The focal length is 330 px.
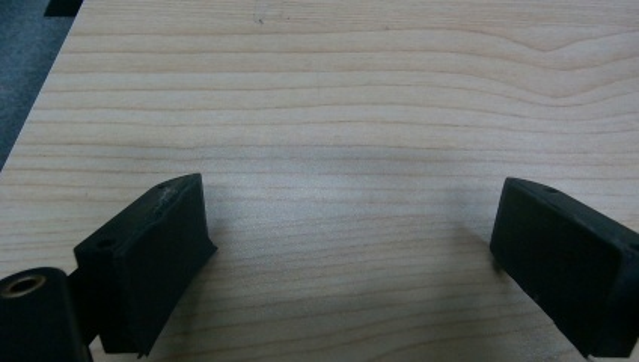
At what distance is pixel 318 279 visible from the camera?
0.319 ft

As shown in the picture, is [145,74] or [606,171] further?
[145,74]

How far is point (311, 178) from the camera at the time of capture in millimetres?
112

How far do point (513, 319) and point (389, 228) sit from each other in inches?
1.67

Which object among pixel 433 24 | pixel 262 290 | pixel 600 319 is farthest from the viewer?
pixel 433 24

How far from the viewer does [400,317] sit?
9.2cm

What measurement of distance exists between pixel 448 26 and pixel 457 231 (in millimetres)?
94

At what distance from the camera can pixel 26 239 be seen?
10.3 cm

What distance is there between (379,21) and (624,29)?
107mm

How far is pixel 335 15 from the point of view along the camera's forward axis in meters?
0.147

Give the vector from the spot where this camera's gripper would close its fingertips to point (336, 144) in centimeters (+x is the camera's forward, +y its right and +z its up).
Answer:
(0.4, -0.3, 2.1)

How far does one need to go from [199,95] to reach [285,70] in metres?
0.036

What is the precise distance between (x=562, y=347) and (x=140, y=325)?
106mm

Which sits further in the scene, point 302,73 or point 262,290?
point 302,73

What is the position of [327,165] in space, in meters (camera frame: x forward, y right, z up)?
(0.114, 0.003, 0.006)

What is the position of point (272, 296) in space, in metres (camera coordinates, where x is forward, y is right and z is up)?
(0.095, -0.014, -0.034)

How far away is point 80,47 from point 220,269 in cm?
11.8

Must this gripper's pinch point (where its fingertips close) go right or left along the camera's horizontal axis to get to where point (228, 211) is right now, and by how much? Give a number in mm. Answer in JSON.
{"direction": "left", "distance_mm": 39}

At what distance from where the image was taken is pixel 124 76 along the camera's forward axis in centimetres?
13.2

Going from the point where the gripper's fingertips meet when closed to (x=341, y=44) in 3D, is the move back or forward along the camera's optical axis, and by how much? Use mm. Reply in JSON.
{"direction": "forward", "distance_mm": 26}

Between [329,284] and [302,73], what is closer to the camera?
[329,284]

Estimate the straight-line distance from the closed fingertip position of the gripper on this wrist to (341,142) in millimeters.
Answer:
22

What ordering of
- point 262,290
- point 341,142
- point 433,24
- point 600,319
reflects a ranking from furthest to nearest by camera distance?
point 433,24 → point 341,142 → point 262,290 → point 600,319

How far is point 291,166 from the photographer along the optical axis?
11.4 centimetres

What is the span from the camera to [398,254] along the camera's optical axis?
0.100m

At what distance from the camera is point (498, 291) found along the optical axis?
0.095m

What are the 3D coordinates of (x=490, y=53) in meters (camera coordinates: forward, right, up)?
(0.137, 0.072, 0.054)
